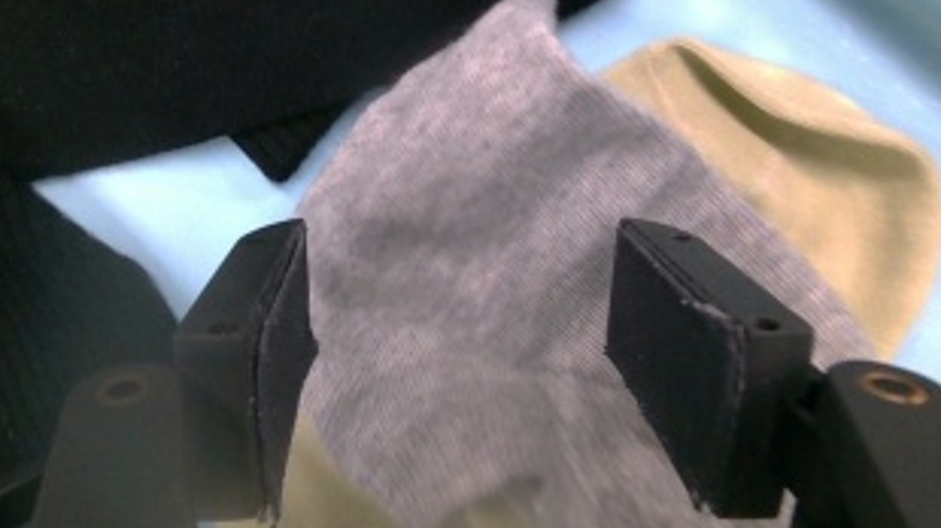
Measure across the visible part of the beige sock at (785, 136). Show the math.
True size ≈ 6.0 cm
Edge pixels: (687, 37), (933, 285)
Size in the image = sqrt((933 - 687)^2 + (285 - 37)^2) = 349 px
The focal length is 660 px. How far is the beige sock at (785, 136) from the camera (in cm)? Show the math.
Distance = focal length * true size / size in the image = 660 * 6.0 / 349 = 11.3 cm
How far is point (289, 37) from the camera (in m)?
0.130
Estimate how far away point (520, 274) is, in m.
0.094
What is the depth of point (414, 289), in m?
0.096
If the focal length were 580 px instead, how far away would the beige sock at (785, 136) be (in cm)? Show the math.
Distance = focal length * true size / size in the image = 580 * 6.0 / 349 = 10.0 cm
